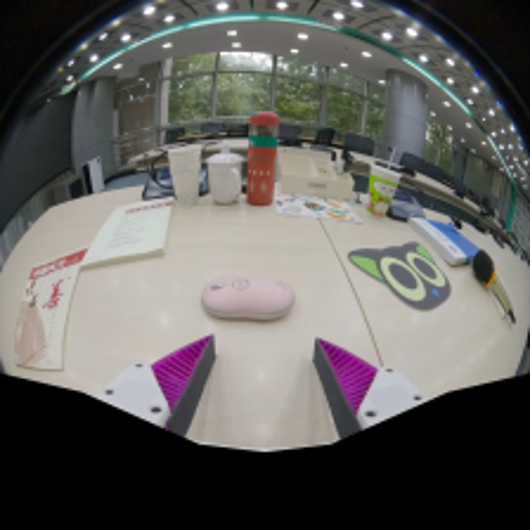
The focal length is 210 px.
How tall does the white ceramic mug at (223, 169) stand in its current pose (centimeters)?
Roughly 11.2 cm
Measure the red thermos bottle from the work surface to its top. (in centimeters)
Roughly 21.0 cm
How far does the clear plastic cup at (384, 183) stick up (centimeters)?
Roughly 13.2 cm
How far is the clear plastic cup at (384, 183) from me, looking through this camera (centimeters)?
Roughly 41.5 cm
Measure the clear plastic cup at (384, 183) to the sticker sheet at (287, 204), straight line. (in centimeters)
Roughly 25.3 cm
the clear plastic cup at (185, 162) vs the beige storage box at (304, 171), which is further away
The beige storage box
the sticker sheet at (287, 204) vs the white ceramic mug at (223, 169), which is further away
The sticker sheet
